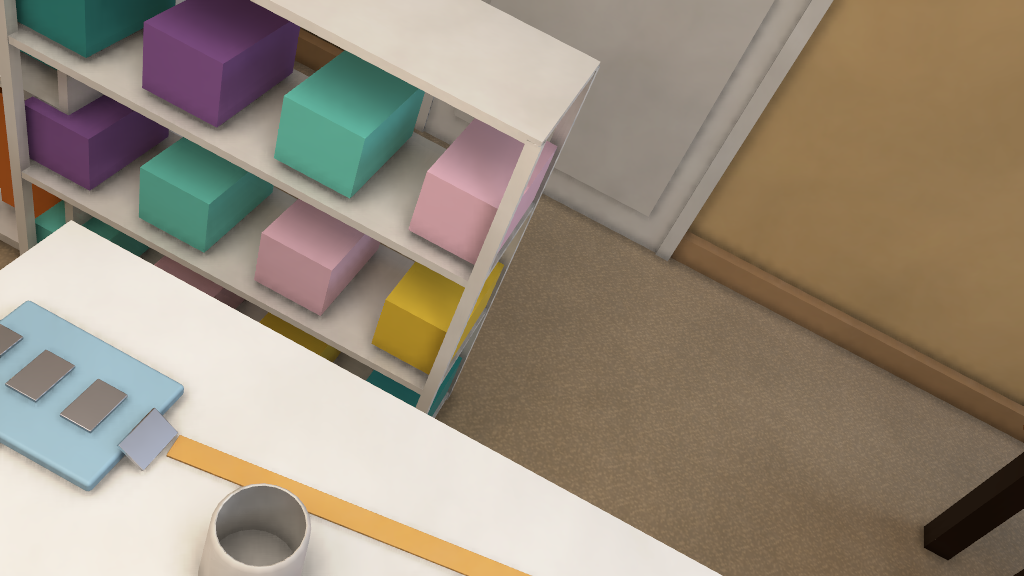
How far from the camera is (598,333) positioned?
2.396m

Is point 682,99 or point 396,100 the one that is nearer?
point 396,100

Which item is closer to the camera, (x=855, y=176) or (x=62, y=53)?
(x=62, y=53)

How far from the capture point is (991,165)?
2270mm

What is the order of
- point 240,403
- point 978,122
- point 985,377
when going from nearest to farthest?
1. point 240,403
2. point 978,122
3. point 985,377

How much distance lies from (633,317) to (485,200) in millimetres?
1220

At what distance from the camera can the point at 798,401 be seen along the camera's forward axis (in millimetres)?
2470

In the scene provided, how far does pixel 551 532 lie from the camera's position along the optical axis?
105.2 cm

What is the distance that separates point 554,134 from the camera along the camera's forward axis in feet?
5.004

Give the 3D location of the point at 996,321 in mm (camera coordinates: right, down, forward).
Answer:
(1436, 99, 2527)

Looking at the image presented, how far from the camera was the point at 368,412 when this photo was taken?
1.086m

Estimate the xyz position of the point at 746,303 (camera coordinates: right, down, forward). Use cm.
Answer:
(74.4, 4.9, 270.6)

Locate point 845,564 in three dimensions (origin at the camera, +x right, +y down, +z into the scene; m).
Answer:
(0.827, 0.686, 2.116)

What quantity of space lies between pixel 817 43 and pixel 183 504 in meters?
1.965

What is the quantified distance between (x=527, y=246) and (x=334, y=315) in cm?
96.6

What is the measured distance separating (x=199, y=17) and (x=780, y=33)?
56.98 inches

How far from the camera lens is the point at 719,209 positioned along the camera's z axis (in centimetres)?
264.0

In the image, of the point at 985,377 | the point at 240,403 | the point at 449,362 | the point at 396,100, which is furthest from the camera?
the point at 985,377

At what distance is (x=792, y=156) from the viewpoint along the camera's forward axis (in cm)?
245.4

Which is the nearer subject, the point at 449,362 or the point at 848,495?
the point at 449,362

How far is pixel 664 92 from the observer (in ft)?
7.837

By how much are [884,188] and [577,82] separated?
1.415m

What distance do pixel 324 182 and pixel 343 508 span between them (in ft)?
2.141
